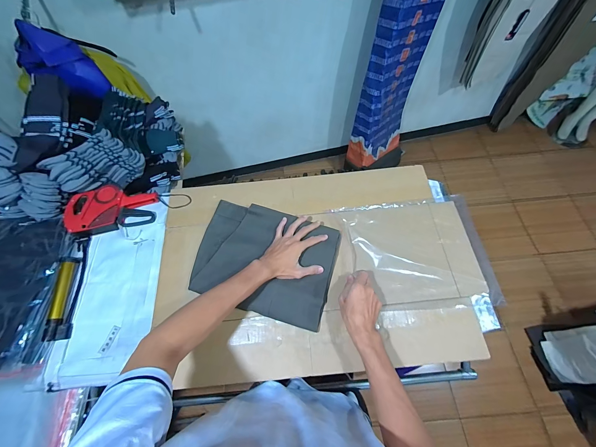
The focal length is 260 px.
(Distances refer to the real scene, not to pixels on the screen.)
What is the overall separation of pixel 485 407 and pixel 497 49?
1.898 meters

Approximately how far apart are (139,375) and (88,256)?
19.24 inches

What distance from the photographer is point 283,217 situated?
0.665 metres

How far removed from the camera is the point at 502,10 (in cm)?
120.7

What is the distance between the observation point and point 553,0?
48.01 inches

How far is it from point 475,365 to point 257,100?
1.993 m

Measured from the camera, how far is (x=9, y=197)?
2.140ft

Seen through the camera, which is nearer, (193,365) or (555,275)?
(193,365)

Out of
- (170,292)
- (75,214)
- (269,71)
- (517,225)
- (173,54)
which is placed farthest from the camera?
(517,225)

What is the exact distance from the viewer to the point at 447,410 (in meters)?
1.313

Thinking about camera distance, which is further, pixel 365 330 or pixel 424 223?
pixel 424 223

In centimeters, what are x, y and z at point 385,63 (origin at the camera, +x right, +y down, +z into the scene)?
(43.7, -80.3, 127.8)

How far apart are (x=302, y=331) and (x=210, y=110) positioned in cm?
153.0

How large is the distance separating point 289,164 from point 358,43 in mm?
884

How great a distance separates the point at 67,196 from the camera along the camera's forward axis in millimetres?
709

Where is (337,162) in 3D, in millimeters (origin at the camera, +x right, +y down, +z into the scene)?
(306, -469, 1975)

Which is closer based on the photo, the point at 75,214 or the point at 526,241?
the point at 75,214

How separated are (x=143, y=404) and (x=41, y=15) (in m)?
1.551

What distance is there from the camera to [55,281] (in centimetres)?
61.4

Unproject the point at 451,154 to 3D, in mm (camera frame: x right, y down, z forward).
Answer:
(1188, -530, 1972)

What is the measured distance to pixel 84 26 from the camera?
112.3cm

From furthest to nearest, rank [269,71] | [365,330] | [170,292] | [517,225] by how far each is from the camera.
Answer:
[517,225] → [269,71] → [170,292] → [365,330]

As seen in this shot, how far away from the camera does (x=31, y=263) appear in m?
0.622
